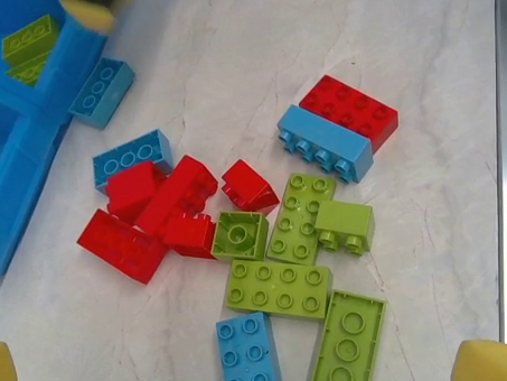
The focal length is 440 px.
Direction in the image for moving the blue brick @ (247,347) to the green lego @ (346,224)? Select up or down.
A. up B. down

A.

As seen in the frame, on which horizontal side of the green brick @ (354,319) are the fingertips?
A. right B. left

B.

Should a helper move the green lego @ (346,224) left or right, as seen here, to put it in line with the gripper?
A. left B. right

A.

